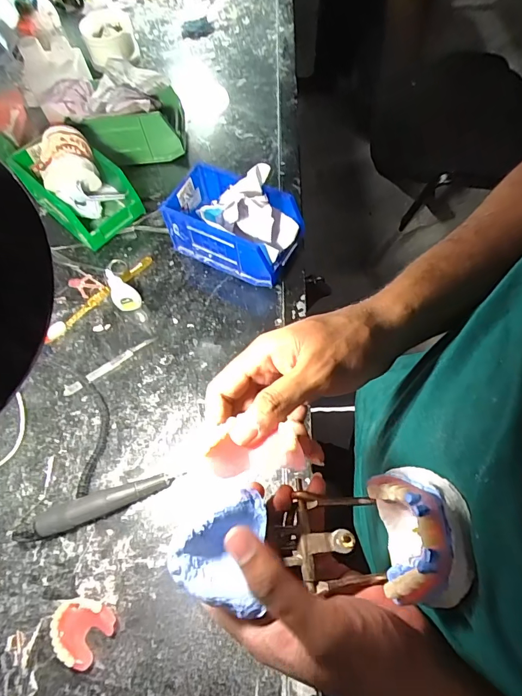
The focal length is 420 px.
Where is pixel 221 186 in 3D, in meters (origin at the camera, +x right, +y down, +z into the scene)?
(-0.055, -0.224, 0.578)

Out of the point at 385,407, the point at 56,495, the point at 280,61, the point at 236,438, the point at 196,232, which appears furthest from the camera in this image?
the point at 280,61

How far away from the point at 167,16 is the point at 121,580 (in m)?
1.05

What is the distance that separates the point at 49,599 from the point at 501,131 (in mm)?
1540

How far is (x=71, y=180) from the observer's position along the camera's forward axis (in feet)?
1.83

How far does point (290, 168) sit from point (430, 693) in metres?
0.66

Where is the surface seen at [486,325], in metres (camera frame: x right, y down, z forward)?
(0.128, -0.013, 0.235)

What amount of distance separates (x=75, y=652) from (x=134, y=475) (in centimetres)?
17.5

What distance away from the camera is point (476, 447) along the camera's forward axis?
205mm

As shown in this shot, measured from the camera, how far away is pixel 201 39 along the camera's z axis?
0.83 meters

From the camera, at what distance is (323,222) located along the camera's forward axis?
1.67m

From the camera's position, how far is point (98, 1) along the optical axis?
901mm

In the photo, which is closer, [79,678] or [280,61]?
[79,678]

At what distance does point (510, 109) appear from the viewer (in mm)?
1218

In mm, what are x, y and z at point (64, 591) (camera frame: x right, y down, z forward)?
(-211, 262, 445)

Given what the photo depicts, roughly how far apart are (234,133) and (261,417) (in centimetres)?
62.9

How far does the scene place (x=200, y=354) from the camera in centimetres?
55.4

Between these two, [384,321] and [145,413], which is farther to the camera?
[145,413]

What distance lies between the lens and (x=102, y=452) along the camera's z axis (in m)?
0.50

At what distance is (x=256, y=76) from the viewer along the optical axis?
2.548 feet

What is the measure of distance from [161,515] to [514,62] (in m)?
2.47

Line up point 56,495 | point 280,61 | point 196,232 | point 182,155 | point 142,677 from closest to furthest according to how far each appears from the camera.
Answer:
1. point 142,677
2. point 56,495
3. point 196,232
4. point 182,155
5. point 280,61

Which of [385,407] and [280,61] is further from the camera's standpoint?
[280,61]
